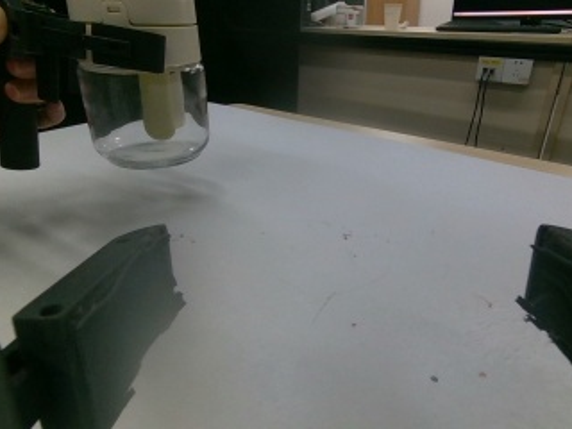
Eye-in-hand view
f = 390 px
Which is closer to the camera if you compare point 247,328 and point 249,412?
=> Point 249,412
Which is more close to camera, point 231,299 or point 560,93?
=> Point 231,299
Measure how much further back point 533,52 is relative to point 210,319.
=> 0.964 metres
